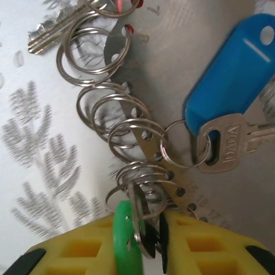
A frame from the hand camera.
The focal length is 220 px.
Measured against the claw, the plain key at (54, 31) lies left.
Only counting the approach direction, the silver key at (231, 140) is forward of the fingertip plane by 0.011 m.
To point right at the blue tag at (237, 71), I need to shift 0.034 m to the right and 0.059 m up.
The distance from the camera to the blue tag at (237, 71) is 0.082 m.
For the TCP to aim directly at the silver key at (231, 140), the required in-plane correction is 0.035 m to the right and 0.032 m up.
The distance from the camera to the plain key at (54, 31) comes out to 0.079 m.
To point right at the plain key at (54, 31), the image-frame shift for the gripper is up.
